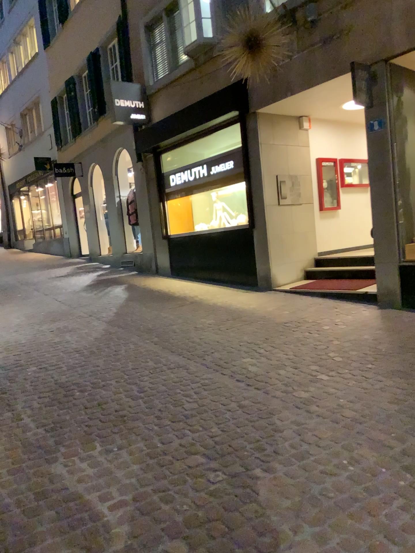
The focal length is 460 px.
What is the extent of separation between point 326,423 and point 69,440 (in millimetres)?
1666

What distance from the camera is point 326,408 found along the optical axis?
3.21 metres

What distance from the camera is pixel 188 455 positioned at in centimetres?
266

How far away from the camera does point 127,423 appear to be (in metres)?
3.12

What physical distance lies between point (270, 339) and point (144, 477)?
8.67 ft

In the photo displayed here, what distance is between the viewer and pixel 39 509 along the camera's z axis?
222 centimetres

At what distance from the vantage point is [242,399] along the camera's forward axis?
3438 mm

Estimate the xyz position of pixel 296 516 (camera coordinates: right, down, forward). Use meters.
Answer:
(0.41, 1.14, 2.11)

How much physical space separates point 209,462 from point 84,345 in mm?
2758

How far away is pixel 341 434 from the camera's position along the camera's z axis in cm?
285

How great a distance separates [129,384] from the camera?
3.83 metres

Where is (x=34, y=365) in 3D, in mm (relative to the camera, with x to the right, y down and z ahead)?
(-1658, 913, 4402)

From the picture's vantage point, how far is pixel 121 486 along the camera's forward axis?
7.86 feet

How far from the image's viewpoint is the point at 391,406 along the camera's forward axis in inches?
125

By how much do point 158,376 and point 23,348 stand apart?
1842mm

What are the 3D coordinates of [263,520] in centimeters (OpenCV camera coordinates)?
(26, 115, 209)
